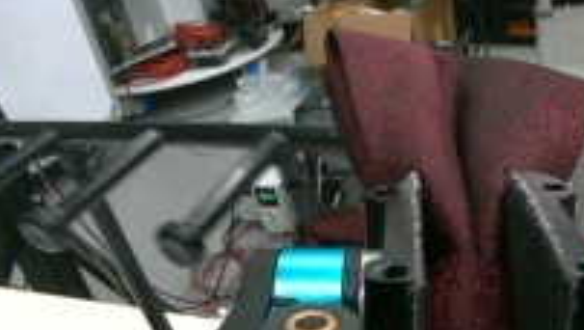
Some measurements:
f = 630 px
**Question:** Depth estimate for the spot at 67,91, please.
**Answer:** 229 cm

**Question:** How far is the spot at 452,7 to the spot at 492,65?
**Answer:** 263 cm

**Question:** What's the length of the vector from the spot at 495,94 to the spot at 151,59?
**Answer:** 278 cm

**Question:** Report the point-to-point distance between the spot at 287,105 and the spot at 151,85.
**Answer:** 59 cm

